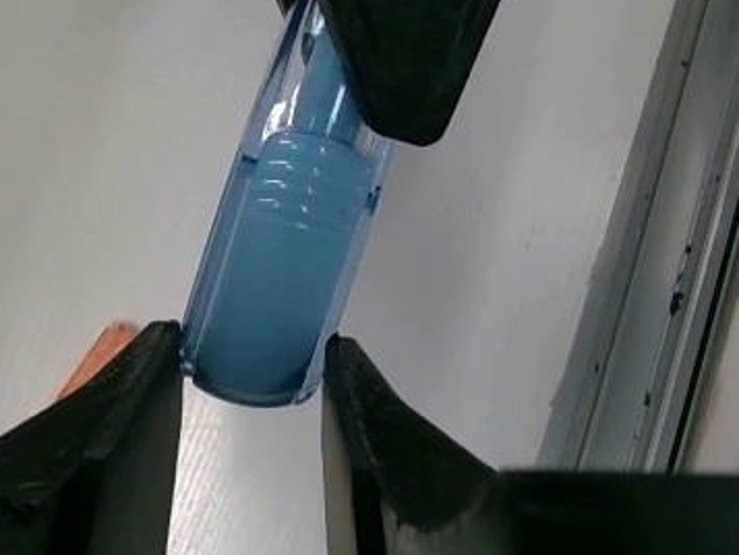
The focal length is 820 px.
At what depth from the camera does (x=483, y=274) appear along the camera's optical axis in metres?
0.38

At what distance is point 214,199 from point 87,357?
0.09m

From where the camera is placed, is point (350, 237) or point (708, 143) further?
point (708, 143)

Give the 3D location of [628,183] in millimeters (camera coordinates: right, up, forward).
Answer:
(121, 45, 398)

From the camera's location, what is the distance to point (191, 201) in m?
0.37

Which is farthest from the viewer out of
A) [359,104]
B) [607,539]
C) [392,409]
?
[359,104]

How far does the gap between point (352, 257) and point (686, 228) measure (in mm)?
302

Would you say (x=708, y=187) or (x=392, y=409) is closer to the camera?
(x=392, y=409)

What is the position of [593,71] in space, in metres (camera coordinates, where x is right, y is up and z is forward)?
(0.107, 0.099, 0.402)

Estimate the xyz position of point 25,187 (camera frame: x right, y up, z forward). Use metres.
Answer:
(-0.160, 0.042, 0.362)

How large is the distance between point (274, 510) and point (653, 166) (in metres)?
0.24

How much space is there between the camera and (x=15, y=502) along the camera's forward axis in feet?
0.22

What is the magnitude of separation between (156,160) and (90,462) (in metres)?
0.31

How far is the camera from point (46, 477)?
78mm

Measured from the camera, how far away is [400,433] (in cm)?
9.6

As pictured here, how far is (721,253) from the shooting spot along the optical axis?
0.40 metres

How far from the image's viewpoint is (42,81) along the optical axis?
36.8 centimetres

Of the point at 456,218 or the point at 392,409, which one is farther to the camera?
the point at 456,218

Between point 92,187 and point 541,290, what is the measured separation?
0.702 ft

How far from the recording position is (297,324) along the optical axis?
13.8 centimetres

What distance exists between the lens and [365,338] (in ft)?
1.23

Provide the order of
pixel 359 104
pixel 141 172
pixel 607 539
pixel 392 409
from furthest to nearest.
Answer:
pixel 141 172 → pixel 359 104 → pixel 392 409 → pixel 607 539

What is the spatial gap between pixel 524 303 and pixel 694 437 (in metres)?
0.10
